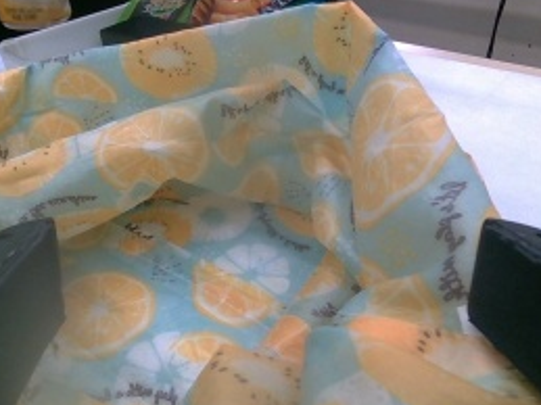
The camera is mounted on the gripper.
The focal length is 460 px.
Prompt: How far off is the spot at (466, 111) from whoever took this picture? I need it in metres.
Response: 0.368 metres

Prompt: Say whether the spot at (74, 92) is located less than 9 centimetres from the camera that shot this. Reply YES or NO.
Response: NO

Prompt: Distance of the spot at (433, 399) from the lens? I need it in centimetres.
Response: 6.8 centimetres

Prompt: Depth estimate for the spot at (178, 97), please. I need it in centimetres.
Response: 21.2 centimetres

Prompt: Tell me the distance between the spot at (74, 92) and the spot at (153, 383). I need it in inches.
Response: 5.6 inches

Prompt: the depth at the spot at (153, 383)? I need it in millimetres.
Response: 176 millimetres

